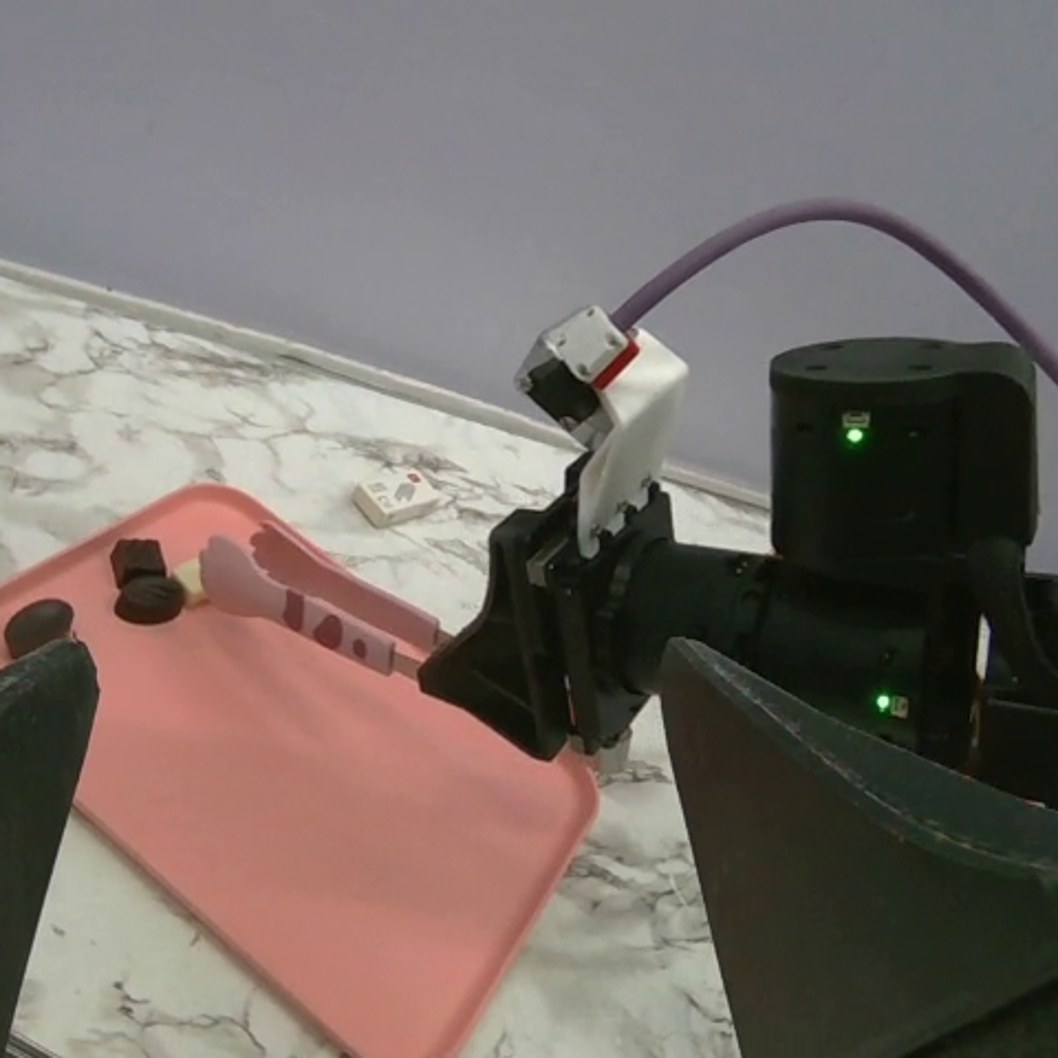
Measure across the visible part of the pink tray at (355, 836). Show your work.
True size ≈ 31.1 cm
Edges: (42, 565), (517, 951)
Apparent size = √((517 - 42)² + (951 - 565)²) = 612 px
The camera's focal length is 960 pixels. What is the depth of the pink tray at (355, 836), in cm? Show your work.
Depth = focal length × true size / apparent size = 960 × 31.1 / 612 = 48.8 cm
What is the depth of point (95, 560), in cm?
52.5
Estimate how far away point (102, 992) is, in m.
0.372
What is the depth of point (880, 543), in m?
0.273
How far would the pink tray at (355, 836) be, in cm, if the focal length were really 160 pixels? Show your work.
Depth = focal length × true size / apparent size = 160 × 31.1 / 612 = 8.1 cm
